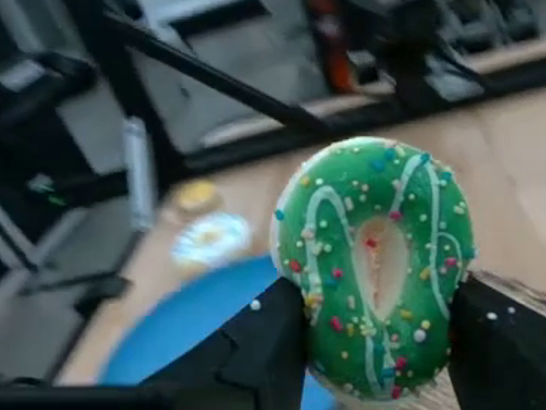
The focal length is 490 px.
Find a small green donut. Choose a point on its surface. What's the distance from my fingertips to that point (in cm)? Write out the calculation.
Where the fingertips would meet: at (376, 290), depth ≈ 10.9 cm
Small green donut: at (373, 237), depth ≈ 9.2 cm
Forward = object depth - fingertip depth = 9.2 - 10.9 = -1.7 cm
Right of the fingertips ≈ -0.2 cm
Down from the fingertips ≈ -1.3 cm
Distance = √(forward² + right² + down²) = √((-1.7)² + (-0.2)² + (-1.3)²) = 2.1 cm
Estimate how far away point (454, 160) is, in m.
0.527
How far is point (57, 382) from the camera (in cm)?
41.0
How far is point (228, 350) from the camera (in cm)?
6.8
